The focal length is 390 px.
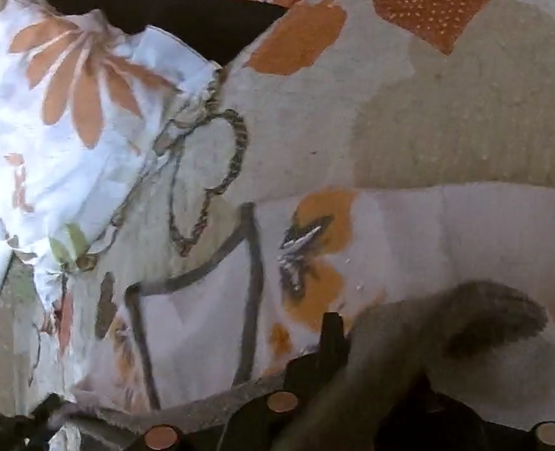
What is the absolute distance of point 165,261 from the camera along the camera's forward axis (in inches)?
11.37

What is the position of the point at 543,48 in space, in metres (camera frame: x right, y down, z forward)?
(0.104, -0.073, 0.119)

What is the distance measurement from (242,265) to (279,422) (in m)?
0.13

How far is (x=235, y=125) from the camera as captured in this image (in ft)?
0.88

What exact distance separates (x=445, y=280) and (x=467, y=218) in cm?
2.3

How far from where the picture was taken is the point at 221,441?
0.235ft

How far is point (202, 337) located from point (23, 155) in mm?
300

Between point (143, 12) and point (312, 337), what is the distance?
0.33 metres

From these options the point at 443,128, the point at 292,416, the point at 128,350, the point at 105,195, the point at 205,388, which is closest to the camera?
the point at 292,416

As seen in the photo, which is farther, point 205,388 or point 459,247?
point 205,388

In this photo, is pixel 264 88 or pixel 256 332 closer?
pixel 256 332

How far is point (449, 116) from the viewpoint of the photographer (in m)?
0.14

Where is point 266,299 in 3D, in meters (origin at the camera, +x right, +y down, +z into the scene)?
(-0.006, 0.034, 0.180)

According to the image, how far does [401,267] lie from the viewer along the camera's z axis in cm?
13.5

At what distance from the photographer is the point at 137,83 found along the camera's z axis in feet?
1.05

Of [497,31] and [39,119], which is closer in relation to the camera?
[497,31]

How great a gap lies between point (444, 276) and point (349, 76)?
0.13m

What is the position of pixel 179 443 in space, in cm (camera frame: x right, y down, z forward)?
(-2.3, 4.6, 7.2)

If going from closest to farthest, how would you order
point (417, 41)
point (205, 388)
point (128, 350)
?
point (417, 41), point (205, 388), point (128, 350)

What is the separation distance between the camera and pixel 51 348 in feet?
1.63

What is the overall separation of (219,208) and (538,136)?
18.8 centimetres

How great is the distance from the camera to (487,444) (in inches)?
2.40

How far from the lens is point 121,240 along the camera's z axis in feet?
1.23
